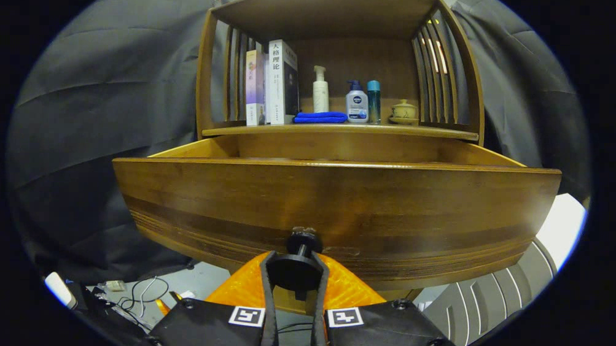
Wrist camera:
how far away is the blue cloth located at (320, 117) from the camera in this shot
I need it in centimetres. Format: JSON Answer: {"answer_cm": 49.1}
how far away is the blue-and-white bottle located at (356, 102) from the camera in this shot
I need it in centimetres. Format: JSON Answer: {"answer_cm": 50.5}
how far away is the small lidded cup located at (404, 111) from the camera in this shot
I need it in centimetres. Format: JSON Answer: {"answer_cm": 49.2}
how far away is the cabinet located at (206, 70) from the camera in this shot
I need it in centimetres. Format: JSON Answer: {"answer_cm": 34.9}
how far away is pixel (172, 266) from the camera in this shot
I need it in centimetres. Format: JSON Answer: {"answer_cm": 85.4}
